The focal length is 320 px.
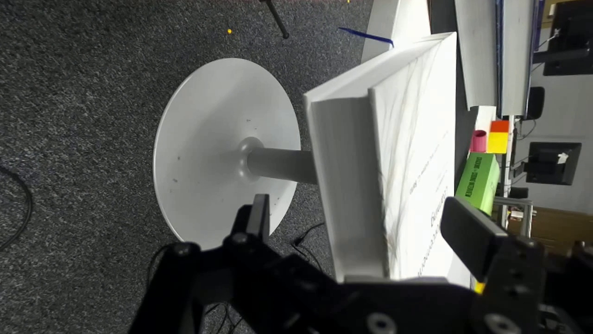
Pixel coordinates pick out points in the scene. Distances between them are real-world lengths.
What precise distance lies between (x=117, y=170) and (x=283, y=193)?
0.68 m

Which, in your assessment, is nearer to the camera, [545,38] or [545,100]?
[545,38]

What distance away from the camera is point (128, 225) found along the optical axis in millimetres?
830

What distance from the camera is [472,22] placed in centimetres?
42.5

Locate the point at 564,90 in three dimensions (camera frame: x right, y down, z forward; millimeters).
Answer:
(3144, -875, 3659)

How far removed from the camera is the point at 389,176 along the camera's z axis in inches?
6.27

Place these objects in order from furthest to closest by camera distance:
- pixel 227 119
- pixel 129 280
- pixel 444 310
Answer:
pixel 227 119
pixel 129 280
pixel 444 310

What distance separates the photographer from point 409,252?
0.20m

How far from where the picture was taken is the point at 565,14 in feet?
7.04

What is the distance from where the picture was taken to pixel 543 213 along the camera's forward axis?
5.02 meters

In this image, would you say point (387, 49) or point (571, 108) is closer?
point (387, 49)

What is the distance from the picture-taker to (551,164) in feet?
9.72

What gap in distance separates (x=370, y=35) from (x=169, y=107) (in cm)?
75.3

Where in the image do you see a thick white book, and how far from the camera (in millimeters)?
(354,185), 165 millimeters

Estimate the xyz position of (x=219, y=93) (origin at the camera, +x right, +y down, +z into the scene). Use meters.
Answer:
(-0.231, -0.236, 1.017)

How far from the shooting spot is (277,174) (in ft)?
3.41

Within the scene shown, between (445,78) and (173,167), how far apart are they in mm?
812

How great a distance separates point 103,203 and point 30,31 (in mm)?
394
